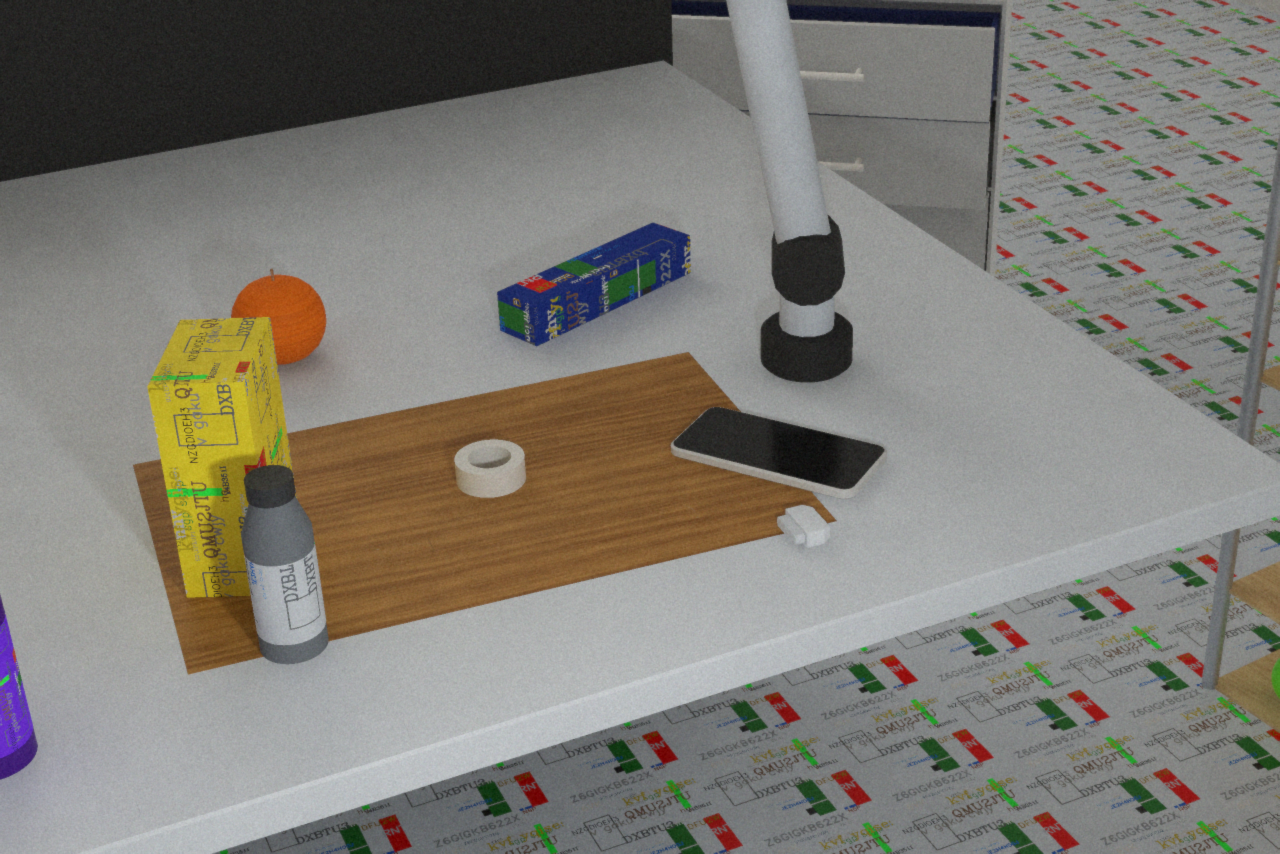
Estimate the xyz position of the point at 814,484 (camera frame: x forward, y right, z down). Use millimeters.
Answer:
(1336, 125, 41)

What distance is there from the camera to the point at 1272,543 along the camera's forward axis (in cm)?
275.3

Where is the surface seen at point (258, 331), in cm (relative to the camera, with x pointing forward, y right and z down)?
(123.1, -25.2, -6.3)

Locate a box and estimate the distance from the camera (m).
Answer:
[593,283], 1.581 m

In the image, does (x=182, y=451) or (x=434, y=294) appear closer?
(x=182, y=451)

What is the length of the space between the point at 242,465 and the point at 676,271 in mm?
564

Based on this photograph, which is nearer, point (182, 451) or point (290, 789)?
point (290, 789)

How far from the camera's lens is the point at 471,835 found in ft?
7.426

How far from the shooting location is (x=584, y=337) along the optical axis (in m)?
1.568

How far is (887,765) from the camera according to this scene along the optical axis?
2.349 meters

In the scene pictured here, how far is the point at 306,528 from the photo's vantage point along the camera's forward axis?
1152mm

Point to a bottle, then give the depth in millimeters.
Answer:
[282,568], 1147 millimeters

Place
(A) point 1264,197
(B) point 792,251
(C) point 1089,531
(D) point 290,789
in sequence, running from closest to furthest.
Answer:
(D) point 290,789 < (C) point 1089,531 < (B) point 792,251 < (A) point 1264,197

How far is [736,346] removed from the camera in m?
1.544

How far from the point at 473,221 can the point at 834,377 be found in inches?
18.28

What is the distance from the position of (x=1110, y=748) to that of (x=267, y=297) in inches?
52.89

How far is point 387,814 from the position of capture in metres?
2.302

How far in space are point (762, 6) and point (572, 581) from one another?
1.445 feet

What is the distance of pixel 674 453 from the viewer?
1.388 meters
